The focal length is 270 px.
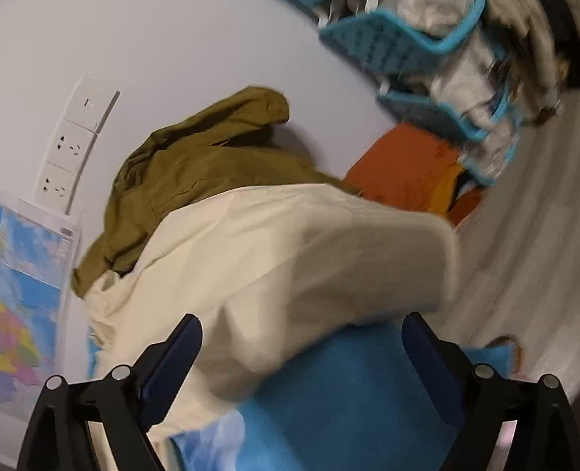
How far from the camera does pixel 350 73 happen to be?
56.9 centimetres

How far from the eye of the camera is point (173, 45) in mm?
398

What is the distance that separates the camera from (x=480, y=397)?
0.160 ft

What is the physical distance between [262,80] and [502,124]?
0.582m

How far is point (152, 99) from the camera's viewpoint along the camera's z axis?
433mm

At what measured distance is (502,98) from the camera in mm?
429

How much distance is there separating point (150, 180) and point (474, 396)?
365mm

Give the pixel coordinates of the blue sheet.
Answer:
[342, 420]

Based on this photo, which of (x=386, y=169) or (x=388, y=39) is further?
(x=386, y=169)

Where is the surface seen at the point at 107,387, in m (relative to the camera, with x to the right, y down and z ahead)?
(-0.054, 0.044, 0.056)

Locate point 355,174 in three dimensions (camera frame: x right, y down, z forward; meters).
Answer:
(0.163, -0.154, 0.650)

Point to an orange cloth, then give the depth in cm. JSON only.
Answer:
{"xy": [403, 166], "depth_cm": 59.1}

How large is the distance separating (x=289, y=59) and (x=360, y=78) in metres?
0.196

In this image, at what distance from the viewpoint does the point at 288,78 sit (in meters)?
0.525

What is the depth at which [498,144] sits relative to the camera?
504mm

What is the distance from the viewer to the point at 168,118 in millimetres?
463

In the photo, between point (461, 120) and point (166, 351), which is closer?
point (166, 351)

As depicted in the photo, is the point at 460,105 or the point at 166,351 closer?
the point at 166,351

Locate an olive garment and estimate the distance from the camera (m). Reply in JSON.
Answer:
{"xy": [193, 171], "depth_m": 0.295}

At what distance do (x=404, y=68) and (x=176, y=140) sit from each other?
0.471 meters
